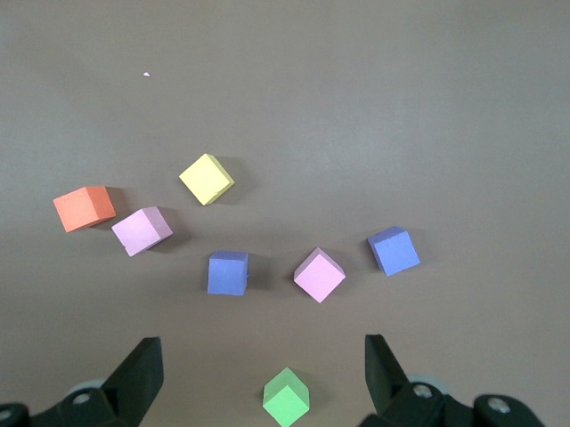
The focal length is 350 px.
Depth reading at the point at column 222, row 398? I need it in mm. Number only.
665
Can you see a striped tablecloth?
No
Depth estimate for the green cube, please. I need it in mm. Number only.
591
